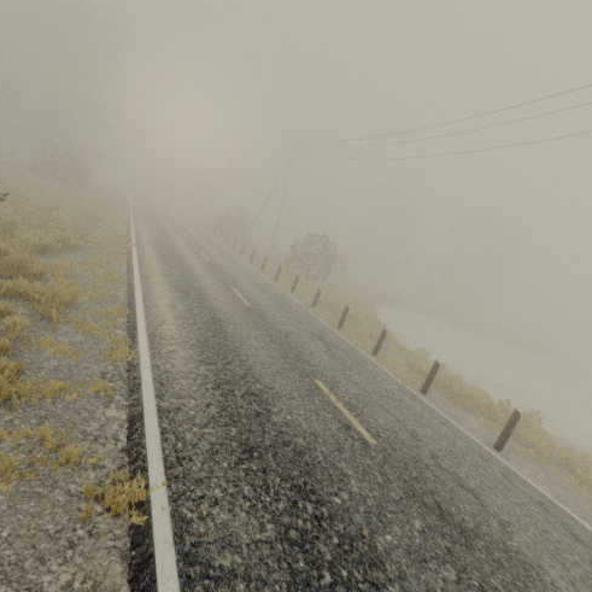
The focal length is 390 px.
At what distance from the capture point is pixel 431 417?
8.92 meters

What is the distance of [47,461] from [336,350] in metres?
8.71

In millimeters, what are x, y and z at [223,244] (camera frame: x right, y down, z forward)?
(-6290, -4338, 33169)

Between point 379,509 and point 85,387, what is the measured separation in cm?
435

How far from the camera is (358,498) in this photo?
15.6ft

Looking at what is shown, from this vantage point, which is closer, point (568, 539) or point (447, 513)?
point (447, 513)

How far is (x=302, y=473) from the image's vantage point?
4865mm

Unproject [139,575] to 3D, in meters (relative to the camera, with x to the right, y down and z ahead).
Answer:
(-1.29, 2.30, 2.94)

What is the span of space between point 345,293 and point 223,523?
25.2 m

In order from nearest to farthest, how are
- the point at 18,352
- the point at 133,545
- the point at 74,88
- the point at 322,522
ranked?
1. the point at 133,545
2. the point at 322,522
3. the point at 18,352
4. the point at 74,88

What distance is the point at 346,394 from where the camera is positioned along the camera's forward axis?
8.14 meters

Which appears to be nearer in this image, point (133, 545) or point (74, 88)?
point (133, 545)

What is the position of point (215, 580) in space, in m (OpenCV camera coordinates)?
(-0.68, 2.40, 3.05)

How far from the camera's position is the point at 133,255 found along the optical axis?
580 inches

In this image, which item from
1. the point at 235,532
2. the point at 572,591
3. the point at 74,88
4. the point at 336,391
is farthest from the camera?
the point at 74,88

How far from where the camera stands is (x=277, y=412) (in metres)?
6.22

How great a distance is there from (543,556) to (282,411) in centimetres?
398

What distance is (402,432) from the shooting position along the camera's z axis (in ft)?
24.0

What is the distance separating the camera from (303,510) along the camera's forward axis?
166 inches

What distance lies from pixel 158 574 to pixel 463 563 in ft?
11.1

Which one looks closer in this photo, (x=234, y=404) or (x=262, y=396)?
(x=234, y=404)

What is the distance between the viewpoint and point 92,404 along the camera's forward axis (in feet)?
16.5
